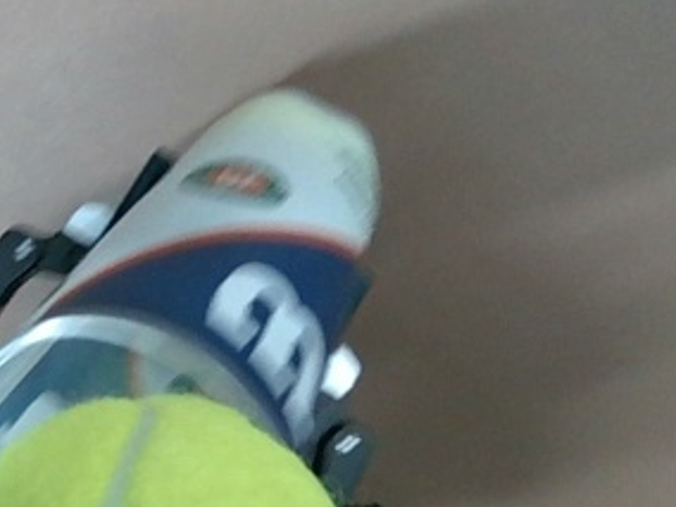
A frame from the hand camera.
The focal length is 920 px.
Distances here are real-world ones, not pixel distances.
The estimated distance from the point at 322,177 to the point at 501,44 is 11 centimetres.
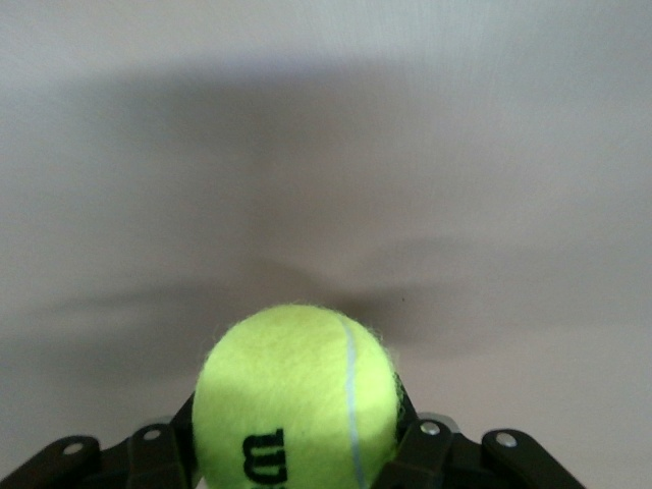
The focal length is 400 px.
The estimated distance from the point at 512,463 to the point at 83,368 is 22 centimetres.
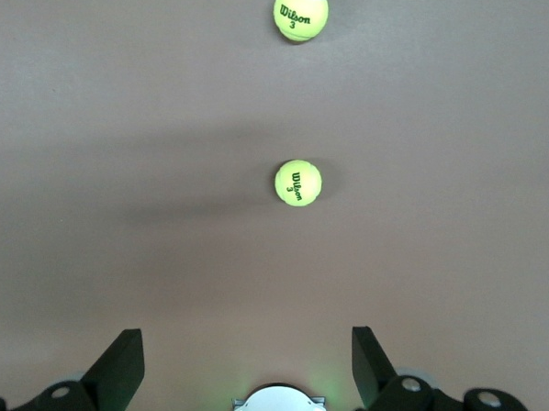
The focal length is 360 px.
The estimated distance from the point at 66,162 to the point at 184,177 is 19 centimetres.
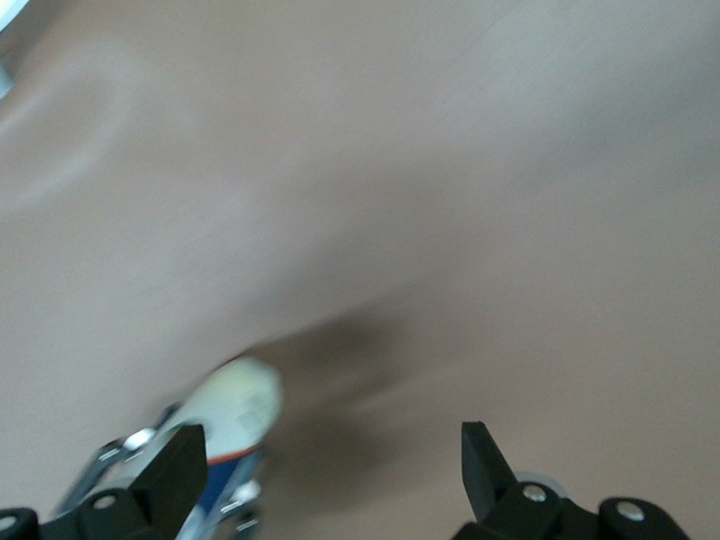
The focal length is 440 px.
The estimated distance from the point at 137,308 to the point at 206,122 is 19 centimetres.
